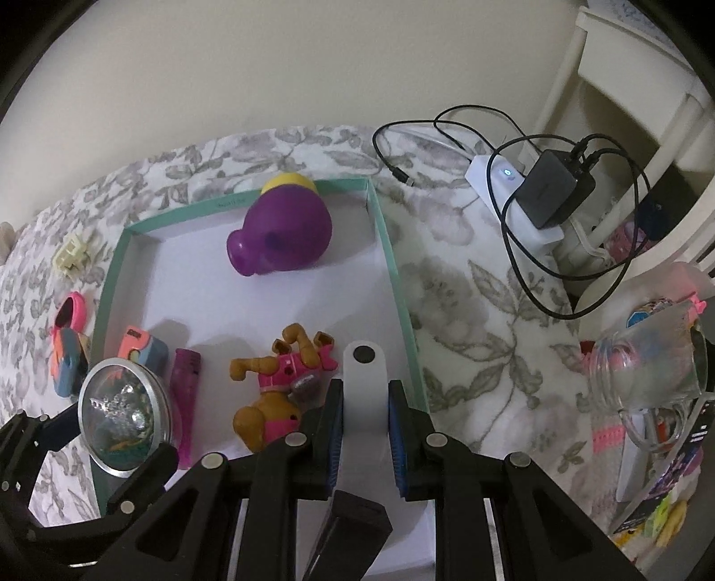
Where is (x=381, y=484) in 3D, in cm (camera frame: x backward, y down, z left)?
(-13.7, 9.7, -1.1)

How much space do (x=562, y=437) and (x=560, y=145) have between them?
42.5cm

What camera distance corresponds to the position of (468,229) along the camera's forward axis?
0.218 meters

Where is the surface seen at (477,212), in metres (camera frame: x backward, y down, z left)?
(-0.228, -0.097, -0.107)

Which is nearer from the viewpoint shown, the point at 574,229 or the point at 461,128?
the point at 574,229

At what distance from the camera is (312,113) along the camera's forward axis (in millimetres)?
287

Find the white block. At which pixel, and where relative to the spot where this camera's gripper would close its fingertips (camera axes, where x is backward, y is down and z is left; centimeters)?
[363, 380], offset (1.7, -1.0, 0.1)

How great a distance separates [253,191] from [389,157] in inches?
5.81

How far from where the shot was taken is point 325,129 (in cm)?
26.9

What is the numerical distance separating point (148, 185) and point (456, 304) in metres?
0.366

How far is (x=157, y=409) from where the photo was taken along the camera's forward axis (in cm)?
10.5

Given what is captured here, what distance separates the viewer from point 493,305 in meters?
0.190

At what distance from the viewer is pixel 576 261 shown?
0.247 metres

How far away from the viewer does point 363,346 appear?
123 mm

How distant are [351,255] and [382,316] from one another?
51mm

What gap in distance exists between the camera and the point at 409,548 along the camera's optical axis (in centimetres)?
12.0

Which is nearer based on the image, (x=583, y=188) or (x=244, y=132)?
(x=583, y=188)

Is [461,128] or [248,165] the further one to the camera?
[461,128]
